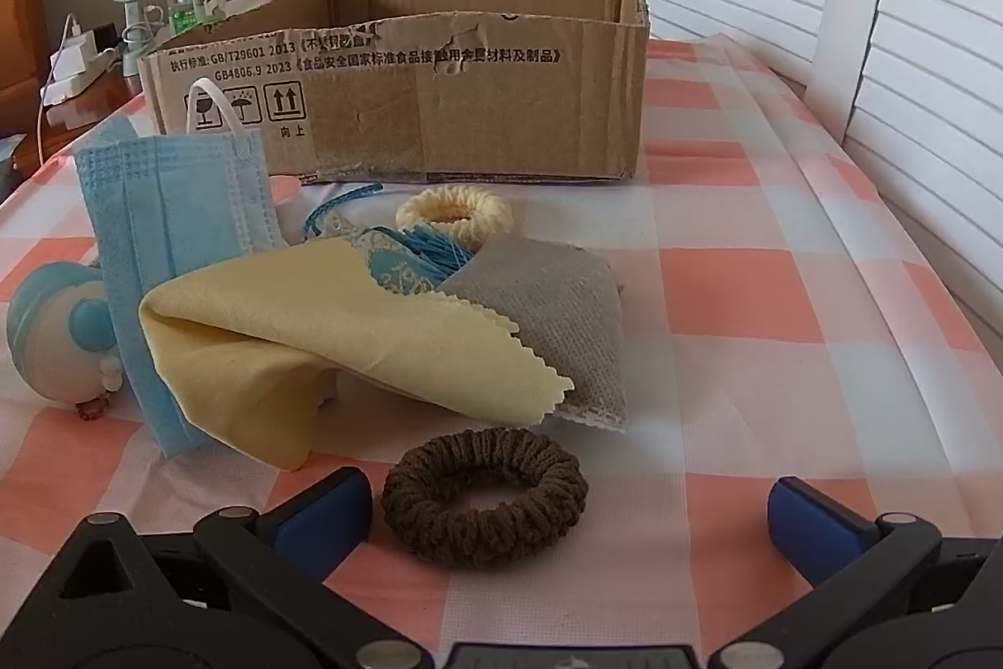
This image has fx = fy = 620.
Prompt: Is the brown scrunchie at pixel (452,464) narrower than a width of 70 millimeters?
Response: Yes

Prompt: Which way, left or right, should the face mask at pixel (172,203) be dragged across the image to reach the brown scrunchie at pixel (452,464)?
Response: right

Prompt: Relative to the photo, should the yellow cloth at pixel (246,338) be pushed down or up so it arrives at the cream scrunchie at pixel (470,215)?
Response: up

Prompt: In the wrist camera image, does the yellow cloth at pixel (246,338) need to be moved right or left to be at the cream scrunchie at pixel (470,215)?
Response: right

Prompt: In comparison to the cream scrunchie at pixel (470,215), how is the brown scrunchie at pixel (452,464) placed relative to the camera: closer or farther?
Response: closer

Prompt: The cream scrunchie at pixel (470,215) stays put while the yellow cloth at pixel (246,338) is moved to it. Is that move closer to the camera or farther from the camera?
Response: farther

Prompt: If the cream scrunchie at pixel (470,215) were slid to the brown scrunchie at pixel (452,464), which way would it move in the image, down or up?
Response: down

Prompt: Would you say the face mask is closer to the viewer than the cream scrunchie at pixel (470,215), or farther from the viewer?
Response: closer

